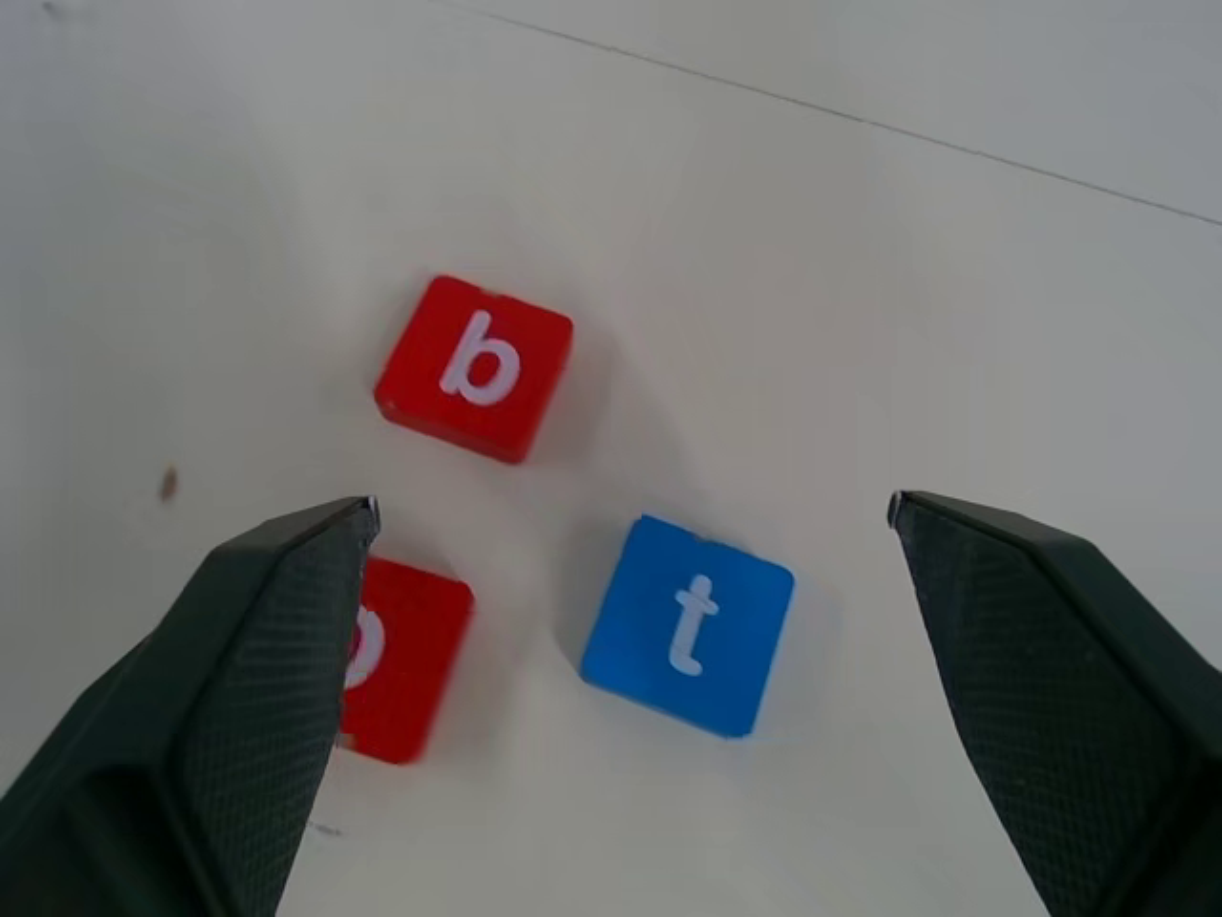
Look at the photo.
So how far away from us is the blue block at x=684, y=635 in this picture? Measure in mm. 134
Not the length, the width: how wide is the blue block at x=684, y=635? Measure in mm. 31
